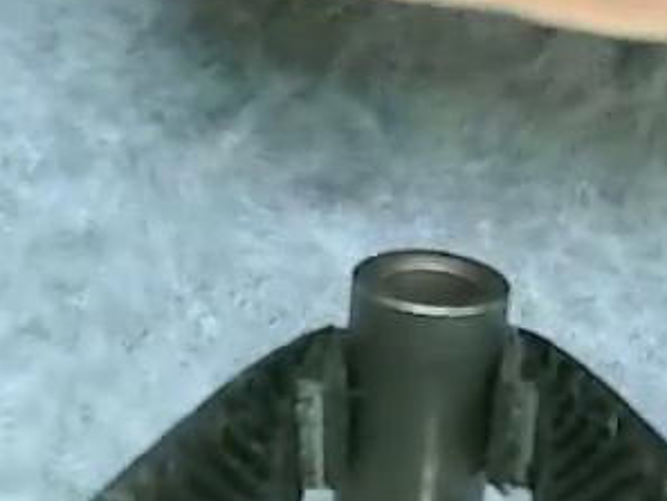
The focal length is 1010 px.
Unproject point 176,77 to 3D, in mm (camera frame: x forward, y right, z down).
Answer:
(177, -27, -30)

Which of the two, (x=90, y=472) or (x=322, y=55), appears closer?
(x=322, y=55)

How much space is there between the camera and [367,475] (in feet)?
0.407

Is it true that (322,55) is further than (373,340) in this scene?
Yes

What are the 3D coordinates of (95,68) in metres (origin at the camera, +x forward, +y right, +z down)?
(0.179, -0.040, -0.031)

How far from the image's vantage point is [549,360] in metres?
0.122

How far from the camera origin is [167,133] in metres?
0.182

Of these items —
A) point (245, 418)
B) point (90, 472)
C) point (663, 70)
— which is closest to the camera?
point (245, 418)

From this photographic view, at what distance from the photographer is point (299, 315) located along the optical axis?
19.2 cm

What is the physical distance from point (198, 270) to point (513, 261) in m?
0.058

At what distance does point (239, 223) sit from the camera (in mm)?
186

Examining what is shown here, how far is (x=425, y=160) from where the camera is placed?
0.175m

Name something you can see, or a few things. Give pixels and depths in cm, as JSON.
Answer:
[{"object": "dark sleeve", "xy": [416, 436], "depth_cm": 12.0}]

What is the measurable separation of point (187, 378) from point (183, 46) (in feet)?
0.212

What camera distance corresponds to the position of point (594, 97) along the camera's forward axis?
16.4 cm

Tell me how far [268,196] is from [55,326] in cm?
5.0

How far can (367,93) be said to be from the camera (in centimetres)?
17.2

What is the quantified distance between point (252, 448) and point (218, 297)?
88mm
